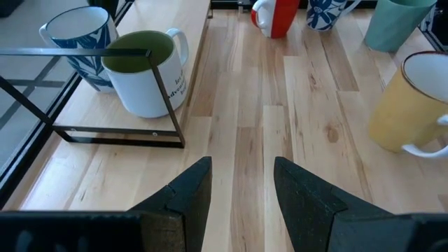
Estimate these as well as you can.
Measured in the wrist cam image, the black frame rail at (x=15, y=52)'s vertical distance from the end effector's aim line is 50 mm up.
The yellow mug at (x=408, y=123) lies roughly 284 mm from the fingertips.
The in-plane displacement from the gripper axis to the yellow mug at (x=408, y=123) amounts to 222 mm right and 37 mm down.
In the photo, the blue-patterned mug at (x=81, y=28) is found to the left of the gripper.
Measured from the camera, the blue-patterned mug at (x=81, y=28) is 313 mm away.
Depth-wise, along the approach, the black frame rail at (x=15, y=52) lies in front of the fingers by 145 mm.
